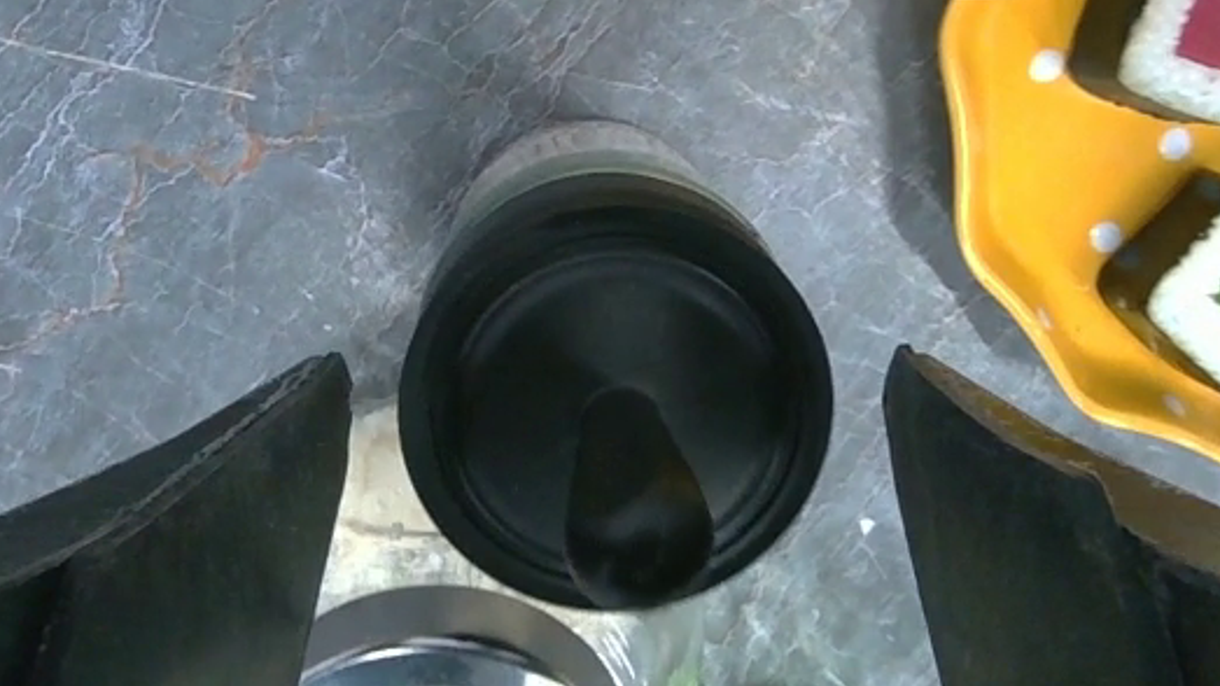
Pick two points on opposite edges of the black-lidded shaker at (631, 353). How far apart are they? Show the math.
Physical size ≈ 6.1 cm
Opposite edges: (448, 537), (755, 230)
Apparent size = √((755 - 448)² + (537 - 230)²) = 434 px
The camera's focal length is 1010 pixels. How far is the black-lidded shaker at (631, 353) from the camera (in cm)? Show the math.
Distance from the camera = focal length × physical size / apparent size = 1010 × 6.1 / 434 = 14.2 cm
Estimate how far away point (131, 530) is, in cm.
8.4
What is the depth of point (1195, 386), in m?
0.25
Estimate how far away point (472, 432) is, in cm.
13.7
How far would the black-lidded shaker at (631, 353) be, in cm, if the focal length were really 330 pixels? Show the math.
Distance from the camera = focal length × physical size / apparent size = 330 × 6.1 / 434 = 4.6 cm
